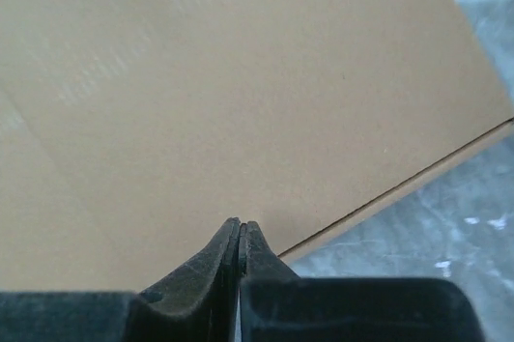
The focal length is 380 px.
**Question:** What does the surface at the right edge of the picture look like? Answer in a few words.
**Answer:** Mottled grey, with lighter patches

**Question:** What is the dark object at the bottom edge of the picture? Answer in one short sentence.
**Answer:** It is the black gripper of the robot or hand-held tool.

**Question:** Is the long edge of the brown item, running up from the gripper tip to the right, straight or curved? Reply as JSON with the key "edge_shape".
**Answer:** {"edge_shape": "straight"}

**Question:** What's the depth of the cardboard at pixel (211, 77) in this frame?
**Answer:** Around 16.0cm.

